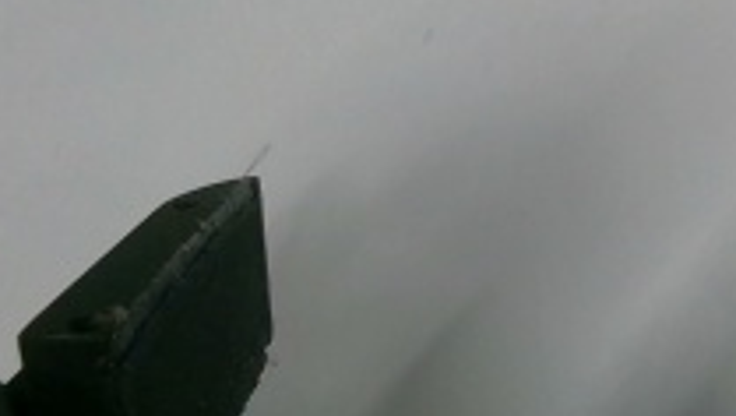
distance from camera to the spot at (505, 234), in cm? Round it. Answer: 14 cm
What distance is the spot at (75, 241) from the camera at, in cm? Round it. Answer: 16 cm
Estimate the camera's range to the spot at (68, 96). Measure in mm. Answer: 170 mm
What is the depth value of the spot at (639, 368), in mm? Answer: 129 mm
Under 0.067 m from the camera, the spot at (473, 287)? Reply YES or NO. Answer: NO
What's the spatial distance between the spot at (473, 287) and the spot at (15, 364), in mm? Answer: 81 mm
